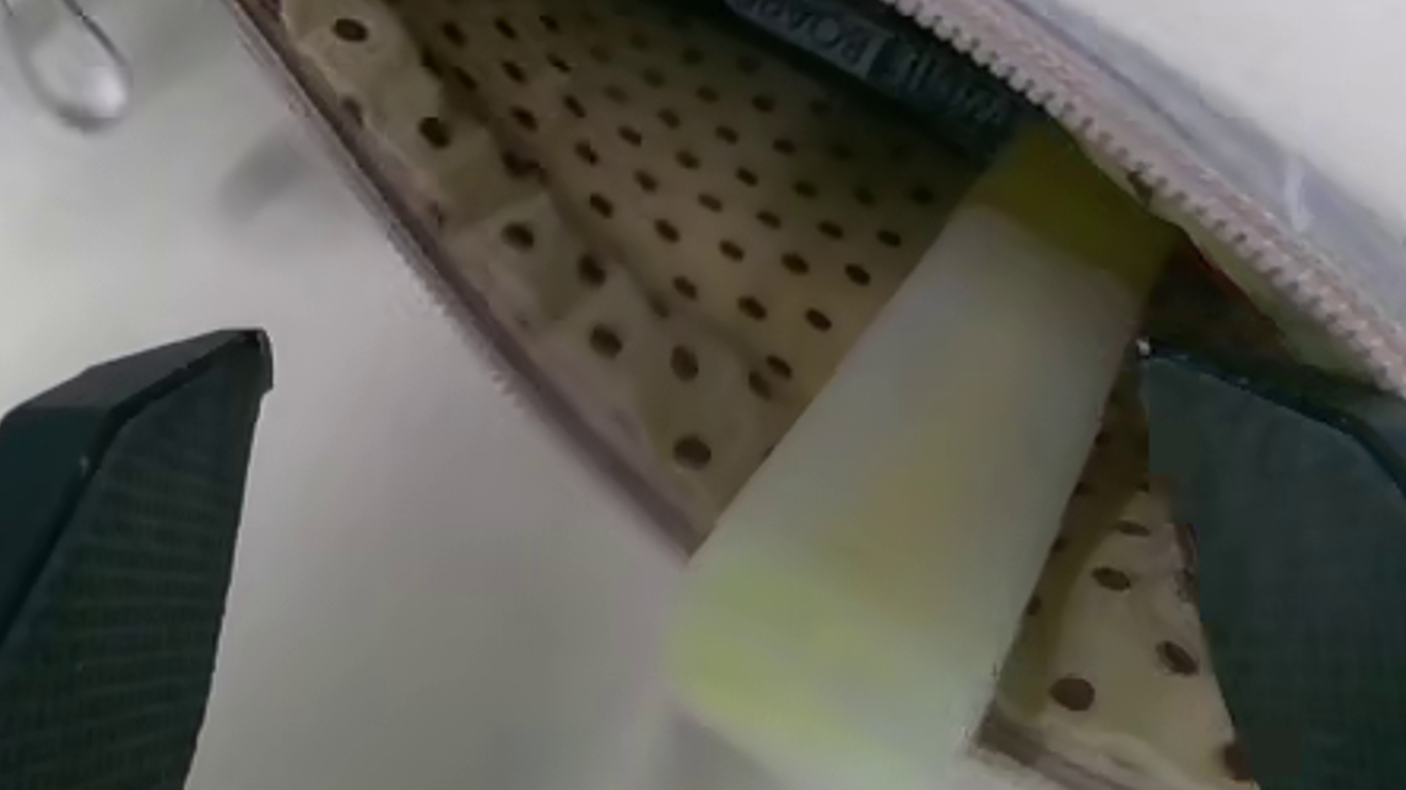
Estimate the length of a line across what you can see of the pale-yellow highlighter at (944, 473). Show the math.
True size ≈ 2.3 cm
Opposite edges: (820, 391), (1048, 543)
Size in pixels = √((1048 - 820)² + (543 - 391)²) = 274 px
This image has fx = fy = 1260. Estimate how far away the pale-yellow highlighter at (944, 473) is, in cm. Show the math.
Depth = focal length × true size / size in pixels = 1260 × 2.3 / 274 = 10.6 cm
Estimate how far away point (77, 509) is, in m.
0.068
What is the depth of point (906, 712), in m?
0.096
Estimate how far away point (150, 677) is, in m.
0.077
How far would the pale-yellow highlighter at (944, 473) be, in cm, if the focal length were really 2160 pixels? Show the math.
Depth = focal length × true size / size in pixels = 2160 × 2.3 / 274 = 18.1 cm
